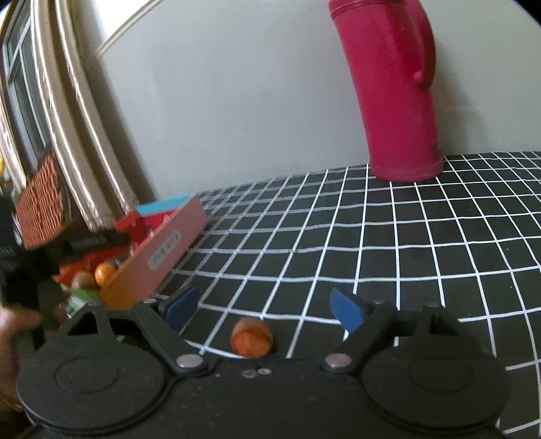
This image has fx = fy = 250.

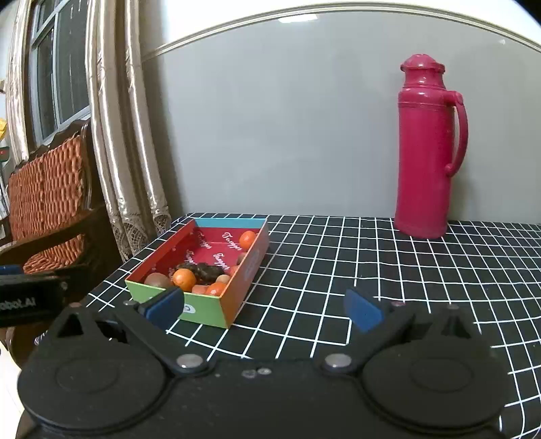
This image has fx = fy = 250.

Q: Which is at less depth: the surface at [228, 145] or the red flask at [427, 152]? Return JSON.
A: {"answer": "red flask at [427, 152]"}
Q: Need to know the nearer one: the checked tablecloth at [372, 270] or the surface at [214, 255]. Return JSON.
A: {"answer": "checked tablecloth at [372, 270]"}
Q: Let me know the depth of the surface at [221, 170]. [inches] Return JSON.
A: {"answer_in": 27.7}
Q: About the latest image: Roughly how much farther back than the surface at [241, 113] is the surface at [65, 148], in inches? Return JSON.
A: {"answer_in": 4.4}
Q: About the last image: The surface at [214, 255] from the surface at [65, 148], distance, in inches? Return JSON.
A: {"answer_in": 32.5}
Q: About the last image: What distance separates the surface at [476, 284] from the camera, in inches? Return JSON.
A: {"answer_in": 11.7}
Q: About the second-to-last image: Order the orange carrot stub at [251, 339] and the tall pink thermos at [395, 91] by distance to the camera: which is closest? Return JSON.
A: {"answer": "orange carrot stub"}
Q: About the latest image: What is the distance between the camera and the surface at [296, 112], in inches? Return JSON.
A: {"answer_in": 22.3}
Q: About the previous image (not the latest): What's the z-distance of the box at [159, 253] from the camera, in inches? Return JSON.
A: {"answer_in": 12.1}
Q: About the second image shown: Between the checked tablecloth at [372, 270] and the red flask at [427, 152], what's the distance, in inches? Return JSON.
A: {"answer_in": 10.0}
